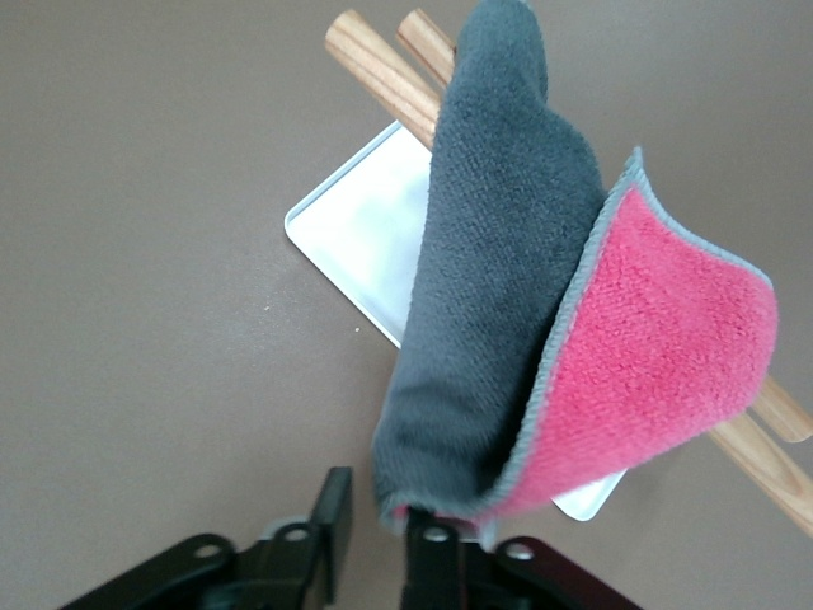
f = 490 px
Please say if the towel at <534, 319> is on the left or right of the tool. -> right
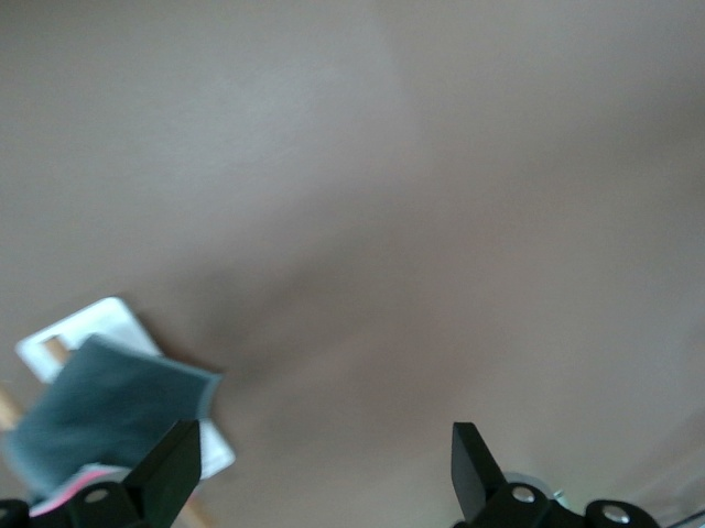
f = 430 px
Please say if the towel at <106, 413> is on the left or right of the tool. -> left
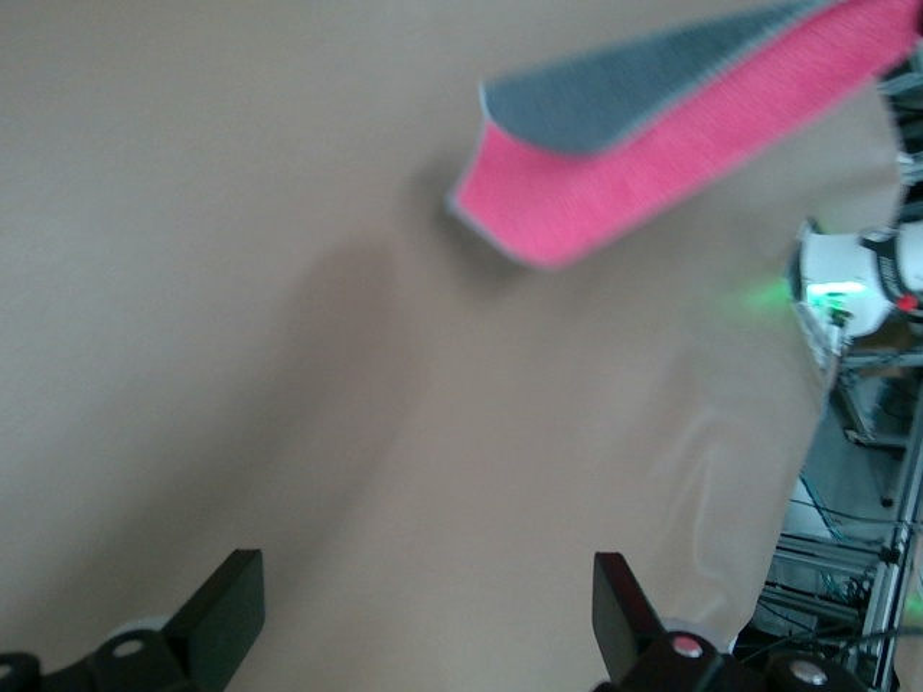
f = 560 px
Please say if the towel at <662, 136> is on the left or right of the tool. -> right
